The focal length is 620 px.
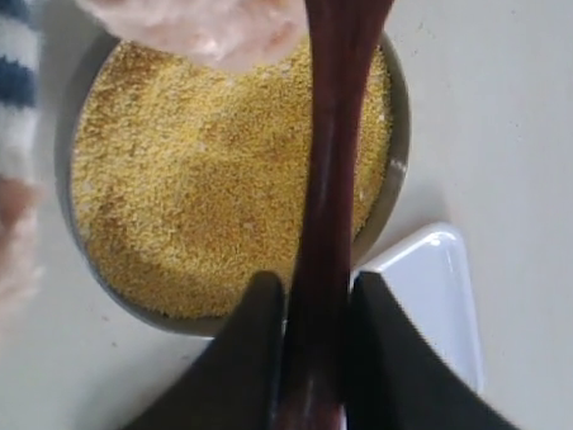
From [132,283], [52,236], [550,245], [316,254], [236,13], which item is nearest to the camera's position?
[316,254]

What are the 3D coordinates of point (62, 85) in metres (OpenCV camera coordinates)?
(-0.093, -0.054, 0.263)

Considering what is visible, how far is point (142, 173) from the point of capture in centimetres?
23.2

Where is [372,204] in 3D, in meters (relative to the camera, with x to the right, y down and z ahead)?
(0.040, -0.005, 0.293)

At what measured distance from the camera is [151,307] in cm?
25.9

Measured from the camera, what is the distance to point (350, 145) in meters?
0.10

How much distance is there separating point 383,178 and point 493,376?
0.995 feet

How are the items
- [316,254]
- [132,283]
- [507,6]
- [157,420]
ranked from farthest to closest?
[507,6]
[132,283]
[316,254]
[157,420]

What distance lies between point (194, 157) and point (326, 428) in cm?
16.4

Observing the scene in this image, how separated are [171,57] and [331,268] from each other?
139mm

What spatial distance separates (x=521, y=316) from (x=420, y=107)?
0.23 meters

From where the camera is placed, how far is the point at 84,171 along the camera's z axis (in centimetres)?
21.9

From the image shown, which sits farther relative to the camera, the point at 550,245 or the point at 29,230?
the point at 550,245

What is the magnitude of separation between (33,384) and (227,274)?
0.12m

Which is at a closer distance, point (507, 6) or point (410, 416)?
point (410, 416)

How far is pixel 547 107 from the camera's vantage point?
1.455 feet

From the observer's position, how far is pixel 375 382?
0.09 meters

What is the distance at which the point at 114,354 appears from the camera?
0.33 m

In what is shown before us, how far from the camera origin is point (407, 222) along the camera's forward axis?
407mm

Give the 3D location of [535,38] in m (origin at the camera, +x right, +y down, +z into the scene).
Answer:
(0.170, -0.120, 0.412)

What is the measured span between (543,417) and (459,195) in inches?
11.25

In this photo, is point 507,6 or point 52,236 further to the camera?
point 507,6

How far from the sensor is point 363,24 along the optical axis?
3.91 inches
